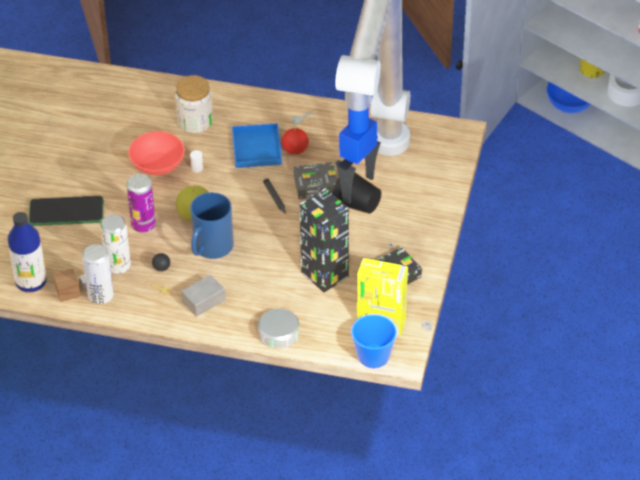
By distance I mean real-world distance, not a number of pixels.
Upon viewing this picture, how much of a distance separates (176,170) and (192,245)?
30.3cm

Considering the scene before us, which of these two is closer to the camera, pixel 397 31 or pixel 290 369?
pixel 397 31

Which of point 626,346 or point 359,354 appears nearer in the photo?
point 359,354

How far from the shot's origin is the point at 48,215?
4415 mm

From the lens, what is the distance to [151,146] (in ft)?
14.919

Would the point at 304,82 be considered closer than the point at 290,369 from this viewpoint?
No

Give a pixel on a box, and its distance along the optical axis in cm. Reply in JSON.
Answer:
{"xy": [383, 291], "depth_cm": 410.0}

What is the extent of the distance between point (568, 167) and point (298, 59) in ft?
2.799

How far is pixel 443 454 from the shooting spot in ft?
16.023

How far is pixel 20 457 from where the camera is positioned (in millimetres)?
4889

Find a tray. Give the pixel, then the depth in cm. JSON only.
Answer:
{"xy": [256, 145], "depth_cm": 456.1}

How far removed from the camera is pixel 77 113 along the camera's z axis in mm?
4641

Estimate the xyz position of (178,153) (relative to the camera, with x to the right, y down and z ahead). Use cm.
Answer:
(-31.3, -19.1, 452.6)

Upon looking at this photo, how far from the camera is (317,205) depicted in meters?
4.147

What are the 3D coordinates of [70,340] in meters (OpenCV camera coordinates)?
(-0.625, 0.252, 5.134)

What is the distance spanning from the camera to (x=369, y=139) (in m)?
4.114

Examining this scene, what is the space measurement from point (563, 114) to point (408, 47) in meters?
0.508

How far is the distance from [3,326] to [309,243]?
1.255 meters

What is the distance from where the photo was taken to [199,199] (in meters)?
4.309
